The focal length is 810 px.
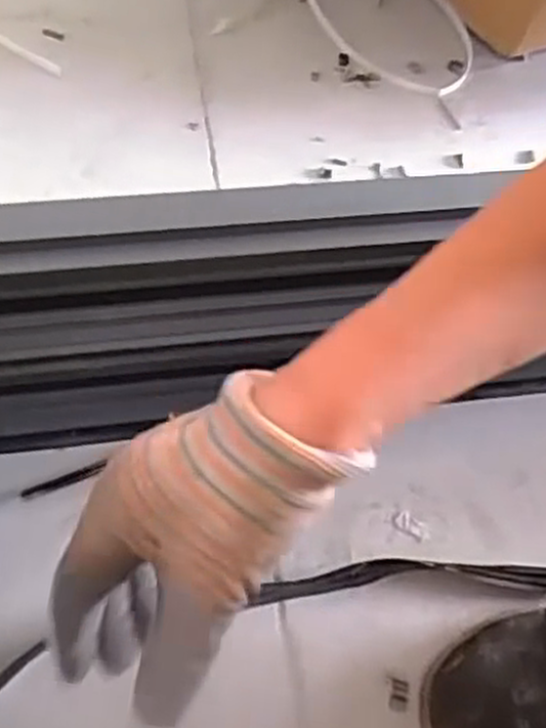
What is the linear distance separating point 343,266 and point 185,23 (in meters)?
0.509

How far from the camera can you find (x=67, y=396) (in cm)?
49.3

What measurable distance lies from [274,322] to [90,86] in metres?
0.427

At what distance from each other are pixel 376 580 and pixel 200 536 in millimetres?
278

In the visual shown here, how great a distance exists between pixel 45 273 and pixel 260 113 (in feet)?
1.506

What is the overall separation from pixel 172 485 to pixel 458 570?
312 mm

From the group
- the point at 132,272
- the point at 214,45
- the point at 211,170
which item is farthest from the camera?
the point at 214,45

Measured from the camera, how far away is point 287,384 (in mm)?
325

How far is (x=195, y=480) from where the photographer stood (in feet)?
1.018

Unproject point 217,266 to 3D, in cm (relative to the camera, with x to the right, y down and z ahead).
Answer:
(-2.8, -5.0, 41.1)

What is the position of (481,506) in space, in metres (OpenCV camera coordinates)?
(0.144, 0.095, 0.614)

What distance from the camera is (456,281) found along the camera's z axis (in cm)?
32.4

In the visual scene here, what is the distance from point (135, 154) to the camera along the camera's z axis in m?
0.739

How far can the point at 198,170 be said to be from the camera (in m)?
0.746

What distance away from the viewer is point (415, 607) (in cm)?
56.6

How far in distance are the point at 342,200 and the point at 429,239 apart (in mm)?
51

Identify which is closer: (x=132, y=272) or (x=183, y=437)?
(x=183, y=437)

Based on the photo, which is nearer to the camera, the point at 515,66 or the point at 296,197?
the point at 296,197

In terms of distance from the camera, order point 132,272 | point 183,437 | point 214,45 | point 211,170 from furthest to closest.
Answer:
point 214,45 → point 211,170 → point 132,272 → point 183,437

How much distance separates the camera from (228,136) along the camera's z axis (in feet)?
2.502

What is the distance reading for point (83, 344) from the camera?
0.443 m

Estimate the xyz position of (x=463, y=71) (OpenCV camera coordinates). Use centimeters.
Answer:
(20.9, -31.9, 86.4)
